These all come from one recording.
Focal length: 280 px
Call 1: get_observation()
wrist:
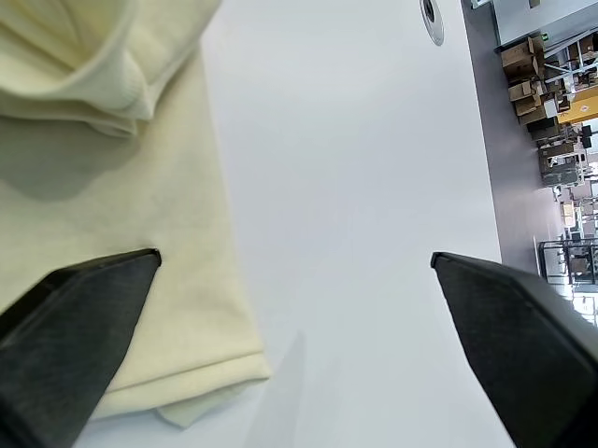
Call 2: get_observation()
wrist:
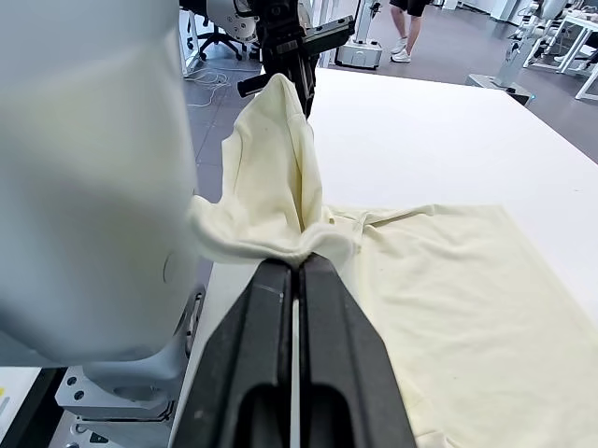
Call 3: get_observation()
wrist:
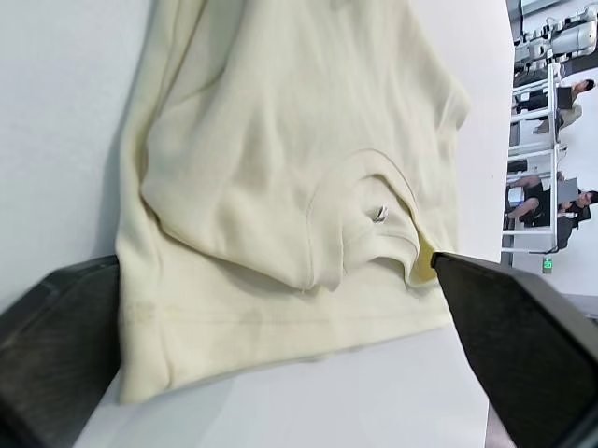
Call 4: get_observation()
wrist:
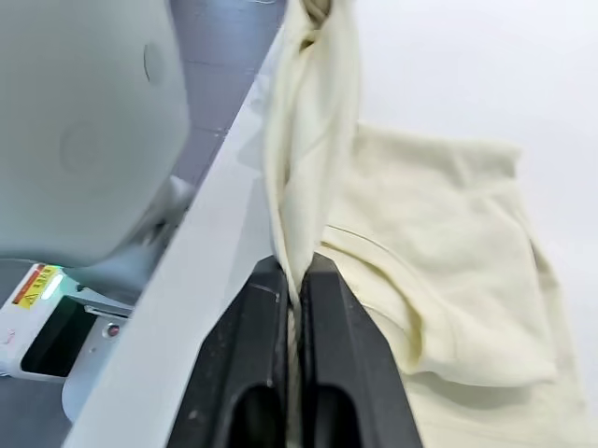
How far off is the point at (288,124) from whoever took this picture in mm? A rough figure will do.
97
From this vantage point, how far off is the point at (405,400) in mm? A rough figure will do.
55
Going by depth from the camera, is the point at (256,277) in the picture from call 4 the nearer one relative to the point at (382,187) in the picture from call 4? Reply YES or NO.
YES.
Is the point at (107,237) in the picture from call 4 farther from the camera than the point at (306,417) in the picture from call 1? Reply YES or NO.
YES.
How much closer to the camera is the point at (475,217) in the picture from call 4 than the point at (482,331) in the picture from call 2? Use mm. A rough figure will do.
67
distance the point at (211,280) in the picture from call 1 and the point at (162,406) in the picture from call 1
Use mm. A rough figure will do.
40
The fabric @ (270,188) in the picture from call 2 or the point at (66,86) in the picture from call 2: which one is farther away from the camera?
fabric @ (270,188) in the picture from call 2
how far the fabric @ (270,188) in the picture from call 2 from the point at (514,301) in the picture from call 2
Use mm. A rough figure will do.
275
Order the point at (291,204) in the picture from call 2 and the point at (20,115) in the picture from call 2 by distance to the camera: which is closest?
point at (20,115) in the picture from call 2
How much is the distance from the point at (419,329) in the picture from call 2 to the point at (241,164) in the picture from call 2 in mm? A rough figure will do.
207
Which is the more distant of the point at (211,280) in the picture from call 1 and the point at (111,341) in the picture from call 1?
point at (211,280) in the picture from call 1
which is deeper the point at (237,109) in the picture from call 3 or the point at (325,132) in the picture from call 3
point at (325,132) in the picture from call 3
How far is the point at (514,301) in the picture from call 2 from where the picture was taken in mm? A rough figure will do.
275
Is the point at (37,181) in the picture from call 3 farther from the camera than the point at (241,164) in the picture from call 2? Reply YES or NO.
NO.
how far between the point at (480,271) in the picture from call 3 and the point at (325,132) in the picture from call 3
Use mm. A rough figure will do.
79
